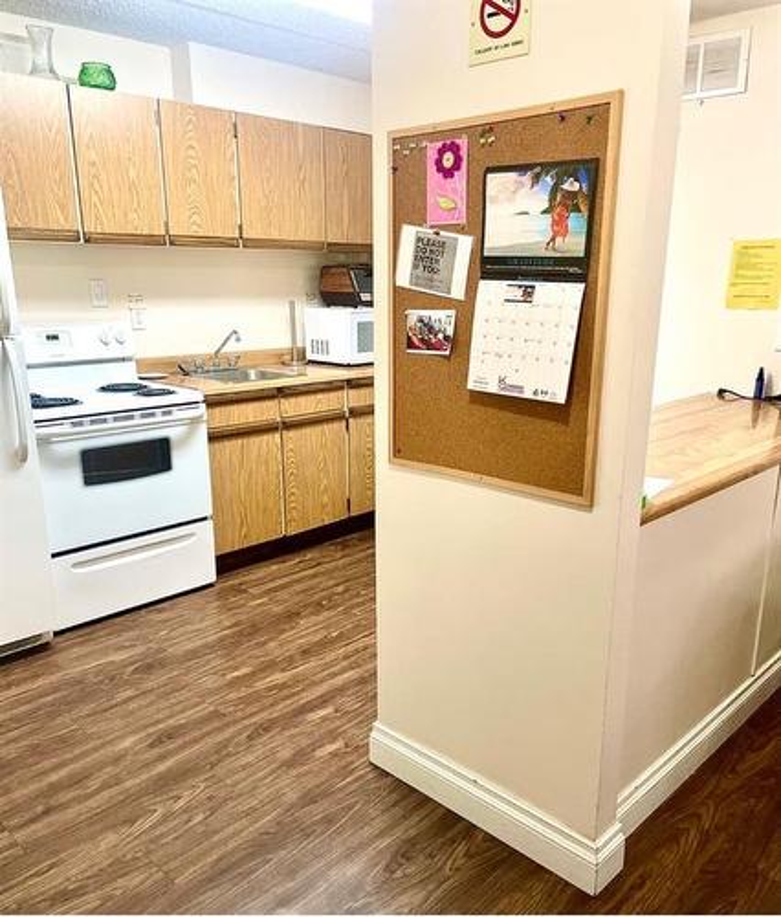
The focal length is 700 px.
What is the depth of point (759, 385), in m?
2.74
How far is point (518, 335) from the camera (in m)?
1.50
